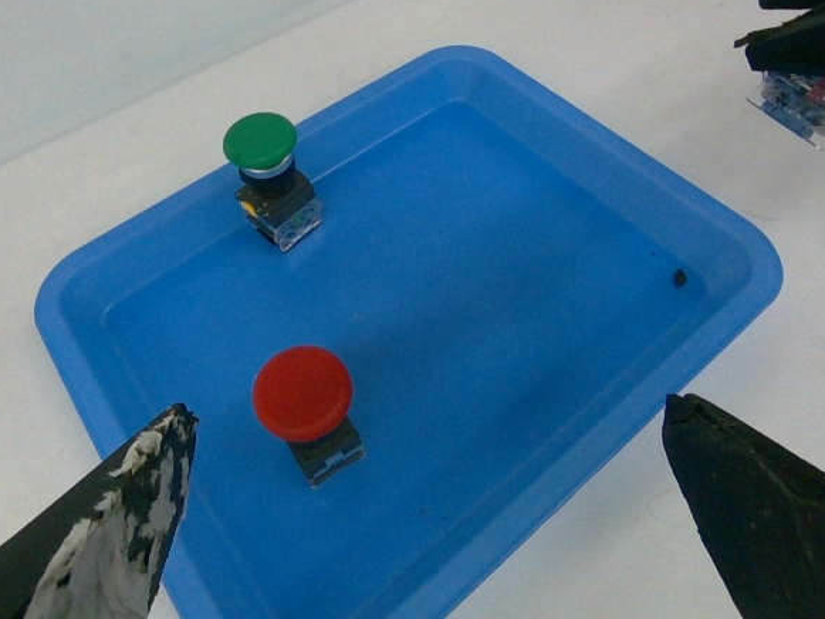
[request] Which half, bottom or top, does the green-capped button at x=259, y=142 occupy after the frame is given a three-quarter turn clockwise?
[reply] Bottom
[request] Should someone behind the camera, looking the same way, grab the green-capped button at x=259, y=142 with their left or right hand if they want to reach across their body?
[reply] Right
